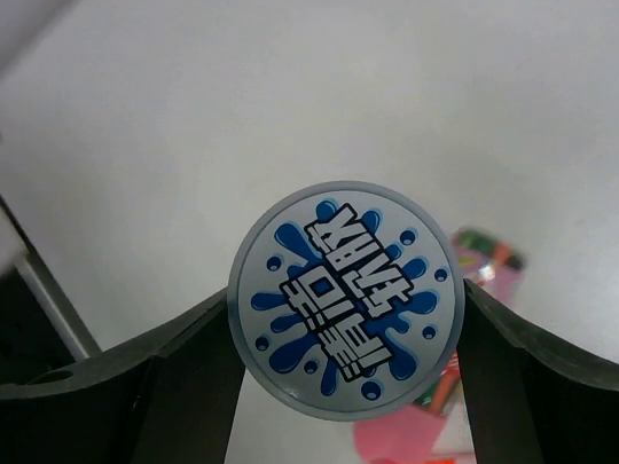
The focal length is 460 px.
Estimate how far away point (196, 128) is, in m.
0.337
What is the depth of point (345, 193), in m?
0.119
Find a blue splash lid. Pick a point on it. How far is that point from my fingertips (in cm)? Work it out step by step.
Where the fingertips would meet: pixel (353, 290), depth ≈ 14.9 cm
Blue splash lid: pixel (345, 293), depth ≈ 11.5 cm
Forward = object depth − fingertip depth = 11.5 − 14.9 = -3.4 cm
Right of the fingertips ≈ -0.1 cm
Down from the fingertips ≈ -0.3 cm
Straight-line distance = √(forward² + right² + down²) = √((-3.4)² + (-0.1)² + (-0.3)²) = 3.4 cm
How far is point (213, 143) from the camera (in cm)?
32.9
